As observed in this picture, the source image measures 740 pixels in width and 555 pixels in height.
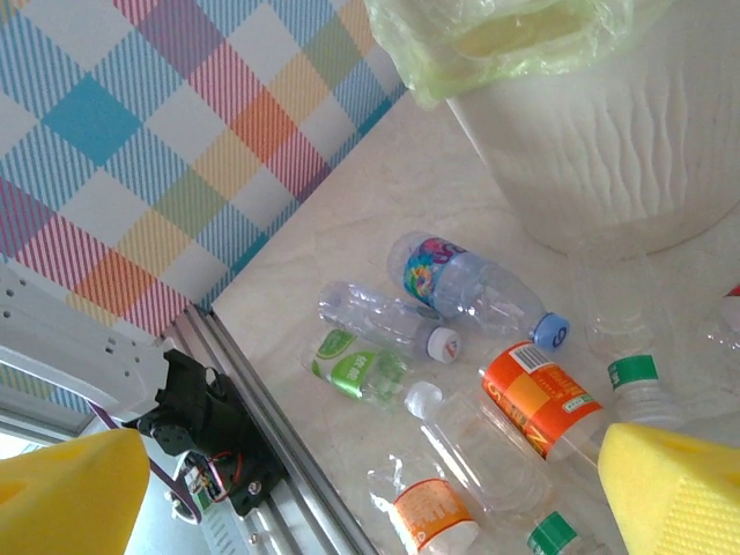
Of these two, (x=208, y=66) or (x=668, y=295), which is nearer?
(x=668, y=295)

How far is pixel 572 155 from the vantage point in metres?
0.327

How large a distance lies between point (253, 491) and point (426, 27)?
46.4 centimetres

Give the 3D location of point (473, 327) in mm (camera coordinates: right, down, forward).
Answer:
(105, 47, 437)

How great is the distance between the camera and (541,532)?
11.74 inches

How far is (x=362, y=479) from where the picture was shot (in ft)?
1.446

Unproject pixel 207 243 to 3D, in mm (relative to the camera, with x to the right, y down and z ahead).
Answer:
(-268, -61, 775)

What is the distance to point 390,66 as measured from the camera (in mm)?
842

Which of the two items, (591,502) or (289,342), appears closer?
(591,502)

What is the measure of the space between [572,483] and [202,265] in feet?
2.127

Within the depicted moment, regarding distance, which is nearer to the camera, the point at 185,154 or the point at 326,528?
the point at 326,528

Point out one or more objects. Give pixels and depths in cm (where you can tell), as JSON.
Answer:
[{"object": "orange-labelled bottle", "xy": [544, 399], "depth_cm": 33.3}, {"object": "thin plastic liner", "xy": [497, 35], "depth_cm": 25.9}, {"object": "blue-capped bottle", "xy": [463, 283], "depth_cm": 43.2}, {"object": "crushed green-labelled bottle", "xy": [360, 368], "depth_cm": 44.6}, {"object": "clear white-capped bottle", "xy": [387, 318]}]

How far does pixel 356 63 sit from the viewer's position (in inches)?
31.54

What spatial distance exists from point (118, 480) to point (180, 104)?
27.24 inches

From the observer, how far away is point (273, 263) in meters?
0.730

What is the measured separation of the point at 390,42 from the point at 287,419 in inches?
16.22

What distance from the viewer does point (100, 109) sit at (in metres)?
0.612

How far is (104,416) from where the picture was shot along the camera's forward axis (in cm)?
44.0
